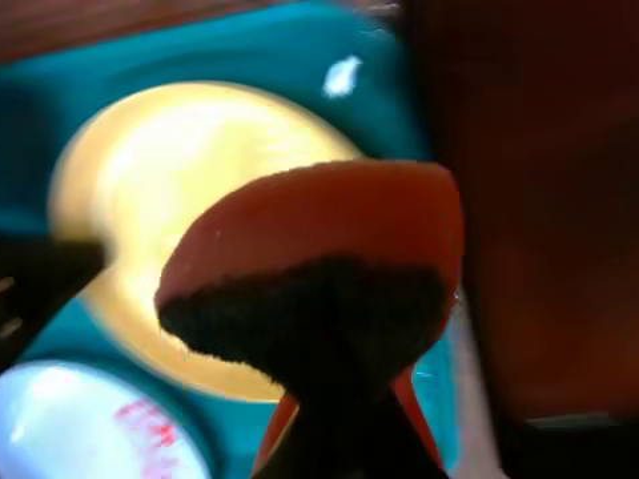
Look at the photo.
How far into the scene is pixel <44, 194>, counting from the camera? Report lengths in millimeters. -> 257mm.
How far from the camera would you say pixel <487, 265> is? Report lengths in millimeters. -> 214mm.
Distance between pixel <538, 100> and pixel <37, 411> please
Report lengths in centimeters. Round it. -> 41cm.
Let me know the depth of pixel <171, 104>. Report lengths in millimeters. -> 211mm.
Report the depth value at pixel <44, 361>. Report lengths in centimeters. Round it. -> 32cm.
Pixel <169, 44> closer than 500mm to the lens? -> Yes.
